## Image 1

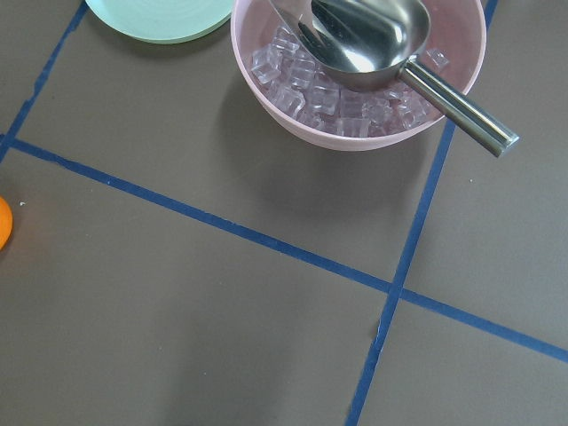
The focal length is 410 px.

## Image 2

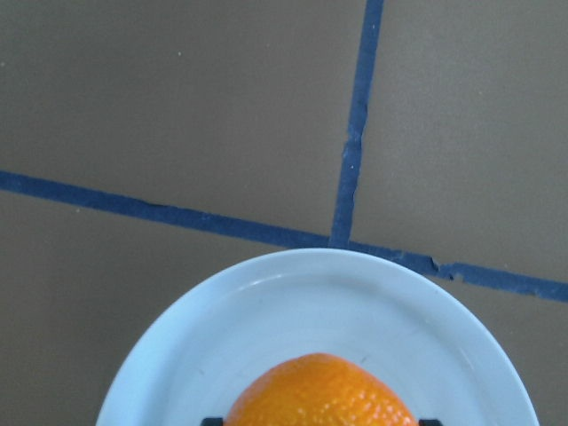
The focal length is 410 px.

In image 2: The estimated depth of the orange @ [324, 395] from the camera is 0.141 metres.
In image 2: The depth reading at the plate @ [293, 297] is 0.191 metres.
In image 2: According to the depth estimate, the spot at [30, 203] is 0.206 metres from the camera.
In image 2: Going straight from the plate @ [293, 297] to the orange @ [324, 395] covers 0.056 metres.
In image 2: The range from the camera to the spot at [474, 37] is 0.232 metres.
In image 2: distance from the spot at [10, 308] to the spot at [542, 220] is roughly 0.267 metres
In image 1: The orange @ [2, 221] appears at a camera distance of 0.364 metres.
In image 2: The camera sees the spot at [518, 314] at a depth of 0.200 metres.
